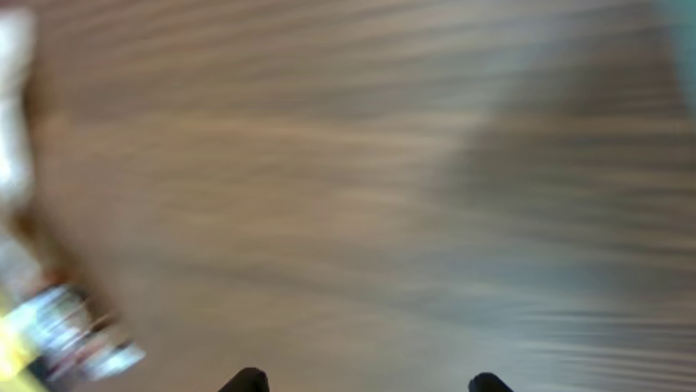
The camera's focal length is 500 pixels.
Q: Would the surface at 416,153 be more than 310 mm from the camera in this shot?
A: No.
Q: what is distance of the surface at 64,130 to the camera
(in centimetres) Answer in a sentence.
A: The surface at 64,130 appears at a camera distance of 25.7 cm.
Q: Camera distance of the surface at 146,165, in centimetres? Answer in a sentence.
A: The z-distance from the camera to the surface at 146,165 is 24.3 cm.
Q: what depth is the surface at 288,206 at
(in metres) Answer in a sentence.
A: The z-distance from the camera to the surface at 288,206 is 0.218 m.
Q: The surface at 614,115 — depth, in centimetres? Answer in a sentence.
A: Looking through the camera, the surface at 614,115 is about 15.4 cm away.
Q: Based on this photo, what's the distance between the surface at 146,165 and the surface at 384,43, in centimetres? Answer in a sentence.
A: The surface at 146,165 and the surface at 384,43 are 13.4 cm apart.
